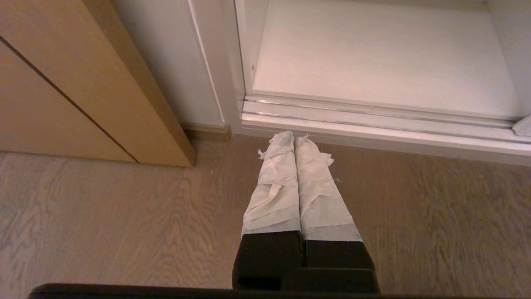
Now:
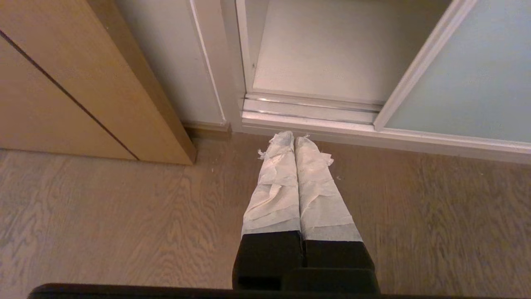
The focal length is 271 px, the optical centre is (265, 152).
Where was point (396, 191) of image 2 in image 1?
[396, 193]
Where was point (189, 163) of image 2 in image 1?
[188, 165]
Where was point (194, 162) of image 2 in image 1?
[193, 165]
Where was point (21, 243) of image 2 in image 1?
[19, 246]
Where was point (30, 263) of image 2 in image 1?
[28, 266]
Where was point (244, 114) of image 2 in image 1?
[243, 116]
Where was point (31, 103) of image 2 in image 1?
[29, 105]
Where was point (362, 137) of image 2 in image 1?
[362, 139]
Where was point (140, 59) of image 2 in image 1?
[139, 62]
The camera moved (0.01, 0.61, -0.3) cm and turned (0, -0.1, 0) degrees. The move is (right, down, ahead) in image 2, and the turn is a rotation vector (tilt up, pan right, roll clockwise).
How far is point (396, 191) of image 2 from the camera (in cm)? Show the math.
Same point in image 1: (396, 193)
Lens distortion: small
Corrected for the turn = (396, 193) rotated by (0, 0.1, 0) degrees = (397, 193)
Parallax in y = 193 - 191 = 2 px, too small to triangulate
Depth by eye: about 73.0 cm
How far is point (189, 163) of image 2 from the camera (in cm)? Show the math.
Same point in image 1: (188, 165)
Lens distortion: small
Corrected for the turn = (188, 165) rotated by (0, 0.1, 0) degrees = (189, 165)
Parallax in y = 165 - 163 = 2 px, too small to triangulate
Depth by eye: about 74.1 cm
